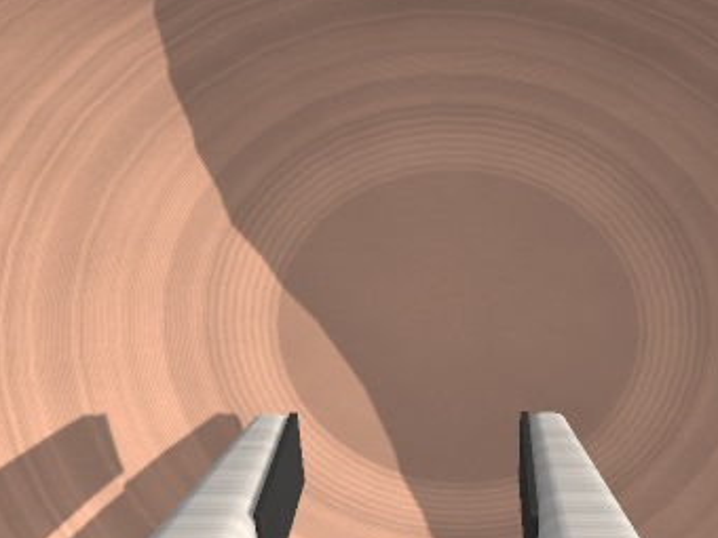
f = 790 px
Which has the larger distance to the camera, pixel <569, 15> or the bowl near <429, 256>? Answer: bowl near <429, 256>
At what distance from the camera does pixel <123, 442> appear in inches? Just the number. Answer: 6.4
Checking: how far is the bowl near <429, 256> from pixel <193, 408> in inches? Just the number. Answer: 2.3
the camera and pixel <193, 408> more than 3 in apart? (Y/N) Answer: Y
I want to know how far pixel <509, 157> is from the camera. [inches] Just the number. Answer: 5.5
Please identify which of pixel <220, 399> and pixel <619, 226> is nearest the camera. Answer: pixel <619, 226>
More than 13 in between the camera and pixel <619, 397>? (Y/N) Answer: N
